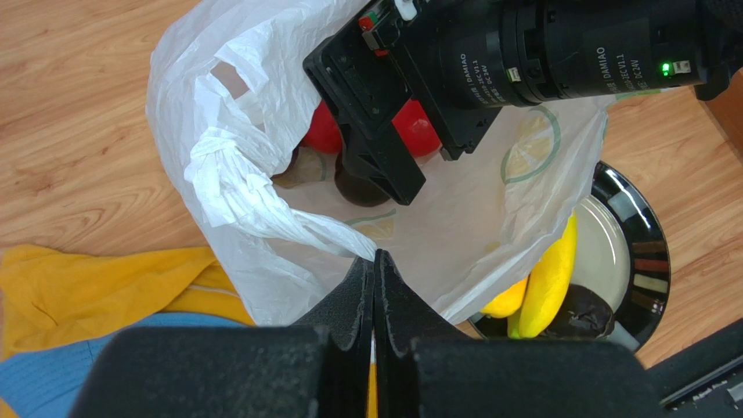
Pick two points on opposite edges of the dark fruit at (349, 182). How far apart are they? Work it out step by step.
True size ≈ 5.0 cm
Edge pixels: (335, 170), (376, 205)
Apparent size = √((376 - 335)² + (205 - 170)²) = 54 px
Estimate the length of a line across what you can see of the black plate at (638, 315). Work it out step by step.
True size ≈ 16.1 cm
Edge pixels: (625, 178), (644, 343)
Apparent size = √((644 - 625)² + (343 - 178)²) = 166 px
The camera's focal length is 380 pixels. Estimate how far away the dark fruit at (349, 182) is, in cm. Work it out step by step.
Distance from the camera = focal length · true size / apparent size = 380 · 5.0 / 54 = 35.2 cm
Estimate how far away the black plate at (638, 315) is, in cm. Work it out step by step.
Distance from the camera = focal length · true size / apparent size = 380 · 16.1 / 166 = 36.9 cm
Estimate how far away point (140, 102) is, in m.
0.42
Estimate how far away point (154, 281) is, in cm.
35.1
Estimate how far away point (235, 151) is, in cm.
12.5
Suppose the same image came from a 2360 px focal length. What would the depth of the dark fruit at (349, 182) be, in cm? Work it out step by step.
Distance from the camera = focal length · true size / apparent size = 2360 · 5.0 / 54 = 218.5 cm
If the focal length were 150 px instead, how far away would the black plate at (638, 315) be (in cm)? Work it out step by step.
Distance from the camera = focal length · true size / apparent size = 150 · 16.1 / 166 = 14.5 cm
